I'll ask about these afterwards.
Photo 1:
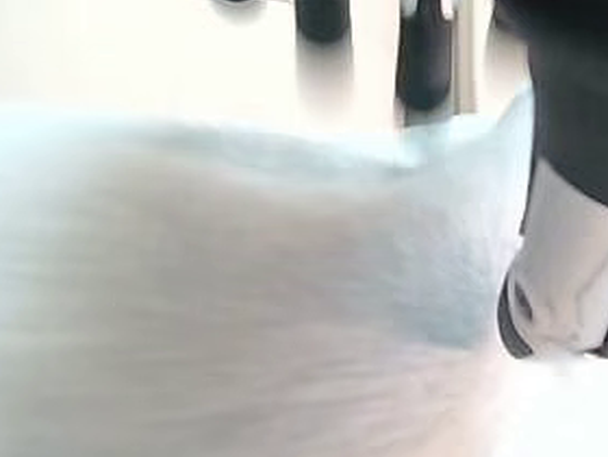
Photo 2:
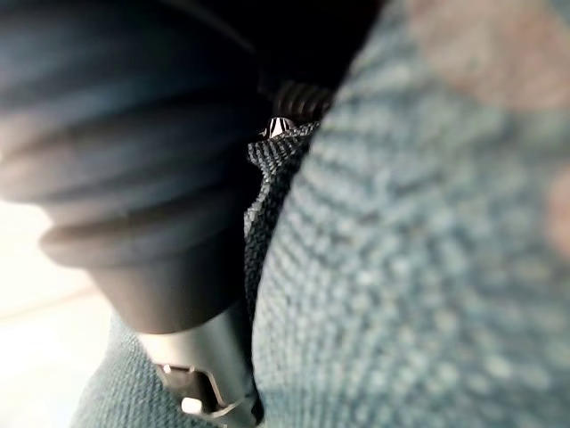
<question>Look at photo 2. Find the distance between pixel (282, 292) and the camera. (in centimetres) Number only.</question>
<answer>6.4</answer>
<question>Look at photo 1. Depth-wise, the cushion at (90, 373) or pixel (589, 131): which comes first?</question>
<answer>pixel (589, 131)</answer>
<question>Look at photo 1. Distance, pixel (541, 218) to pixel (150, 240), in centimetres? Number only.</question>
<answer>11.6</answer>
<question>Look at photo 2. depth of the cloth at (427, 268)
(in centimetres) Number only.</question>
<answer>4.1</answer>
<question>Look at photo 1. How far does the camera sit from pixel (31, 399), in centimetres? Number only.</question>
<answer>16.8</answer>
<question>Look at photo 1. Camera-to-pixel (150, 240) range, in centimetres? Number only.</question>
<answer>17.9</answer>
